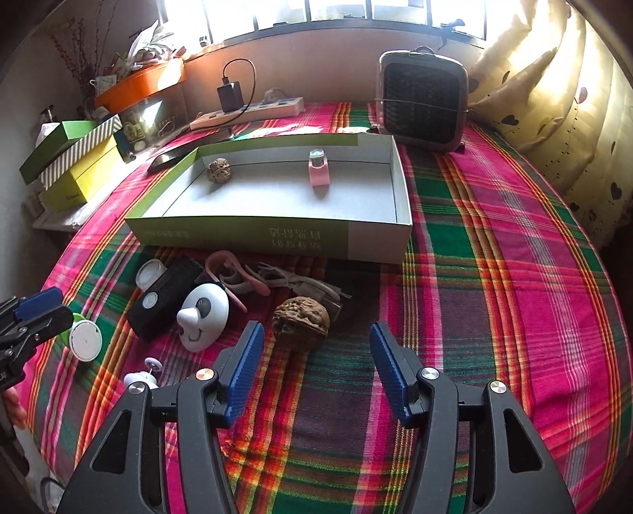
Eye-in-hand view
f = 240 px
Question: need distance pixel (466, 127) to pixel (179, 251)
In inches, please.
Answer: 20.8 in

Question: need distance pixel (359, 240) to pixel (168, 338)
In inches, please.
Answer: 5.6 in

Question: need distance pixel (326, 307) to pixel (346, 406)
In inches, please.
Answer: 2.2 in

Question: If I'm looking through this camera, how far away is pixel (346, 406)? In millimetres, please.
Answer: 107 mm

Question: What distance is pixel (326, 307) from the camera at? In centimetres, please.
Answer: 13.6 cm

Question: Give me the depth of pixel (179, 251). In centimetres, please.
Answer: 19.1 cm

